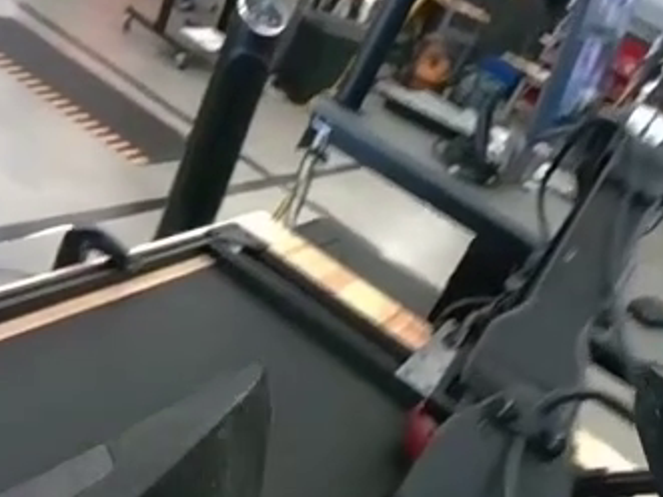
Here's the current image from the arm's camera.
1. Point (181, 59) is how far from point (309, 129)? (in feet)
The distance is about 11.7 feet.
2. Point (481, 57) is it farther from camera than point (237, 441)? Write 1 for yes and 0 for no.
1
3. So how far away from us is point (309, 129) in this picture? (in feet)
It's roughly 3.9 feet from the lens.
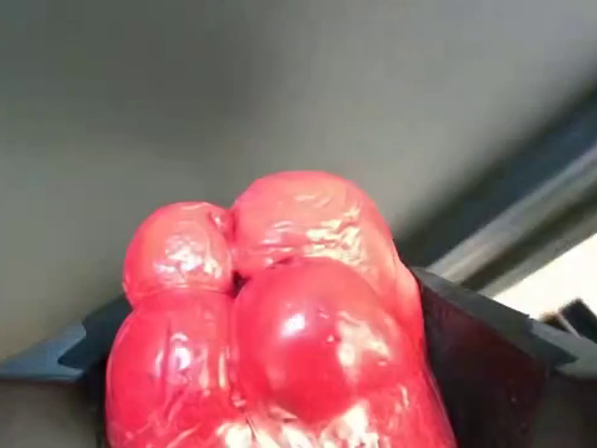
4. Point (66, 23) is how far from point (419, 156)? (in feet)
The distance is about 0.5 feet.
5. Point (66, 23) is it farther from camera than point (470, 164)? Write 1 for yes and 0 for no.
0
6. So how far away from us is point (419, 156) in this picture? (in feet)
It's roughly 0.6 feet from the lens.
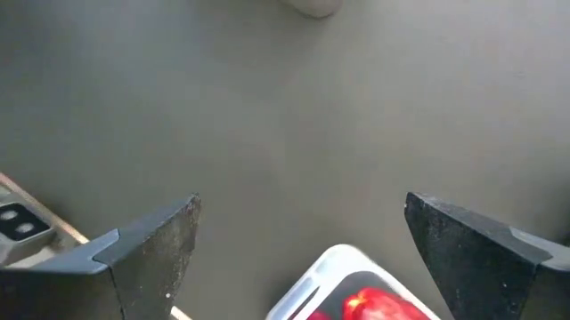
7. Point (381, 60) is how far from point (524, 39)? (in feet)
The distance is about 0.5 feet.
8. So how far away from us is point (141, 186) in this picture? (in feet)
It's roughly 0.9 feet from the lens.
